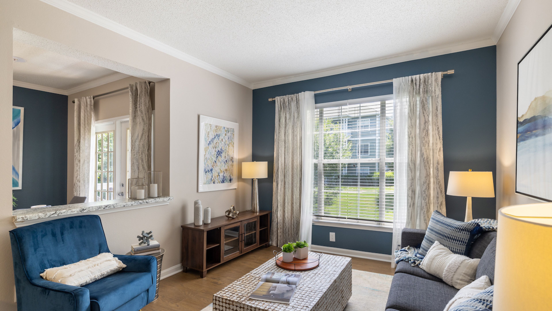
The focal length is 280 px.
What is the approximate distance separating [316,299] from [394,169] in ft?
7.59

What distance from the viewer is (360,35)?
306cm

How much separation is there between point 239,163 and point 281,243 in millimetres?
1462

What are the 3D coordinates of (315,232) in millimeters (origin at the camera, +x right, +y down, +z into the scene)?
(607, 1194, 4301)

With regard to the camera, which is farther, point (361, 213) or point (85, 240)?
point (361, 213)

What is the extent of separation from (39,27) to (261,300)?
2.78m

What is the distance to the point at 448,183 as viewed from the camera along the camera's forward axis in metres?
2.83

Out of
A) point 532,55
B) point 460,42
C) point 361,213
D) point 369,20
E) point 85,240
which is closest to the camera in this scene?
point 532,55

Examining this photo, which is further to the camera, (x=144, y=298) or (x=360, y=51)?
(x=360, y=51)

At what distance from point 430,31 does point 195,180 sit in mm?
3327

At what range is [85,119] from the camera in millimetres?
4746

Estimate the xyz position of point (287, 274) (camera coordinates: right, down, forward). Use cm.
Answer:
(9, 96, 225)

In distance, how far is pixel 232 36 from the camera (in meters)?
3.09

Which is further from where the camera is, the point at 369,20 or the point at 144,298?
the point at 369,20

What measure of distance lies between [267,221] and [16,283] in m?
3.08

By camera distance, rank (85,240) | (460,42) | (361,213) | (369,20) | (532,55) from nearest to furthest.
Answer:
(532,55)
(85,240)
(369,20)
(460,42)
(361,213)

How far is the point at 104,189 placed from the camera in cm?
465

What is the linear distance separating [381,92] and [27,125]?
5.78m

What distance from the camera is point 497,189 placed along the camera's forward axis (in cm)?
307

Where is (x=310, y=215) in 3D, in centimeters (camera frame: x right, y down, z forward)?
(52, 90, 422)

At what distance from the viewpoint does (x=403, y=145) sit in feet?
11.7

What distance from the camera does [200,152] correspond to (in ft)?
12.5

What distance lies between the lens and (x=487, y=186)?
2.62m
